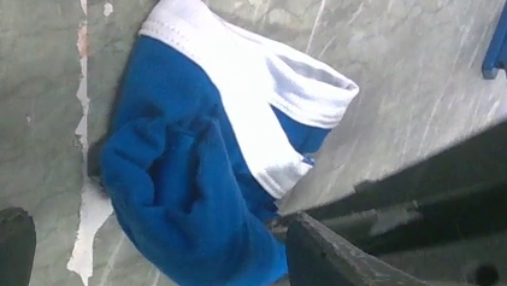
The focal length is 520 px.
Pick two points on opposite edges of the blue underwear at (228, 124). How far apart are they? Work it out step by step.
Real size ≈ 9.2 cm
Edges: (176, 283), (259, 35)
Size in pixels = sqrt((259 - 176)^2 + (283 - 35)^2) = 262 px
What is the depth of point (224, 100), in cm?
17.8
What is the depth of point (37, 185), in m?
0.15
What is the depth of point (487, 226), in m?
0.18
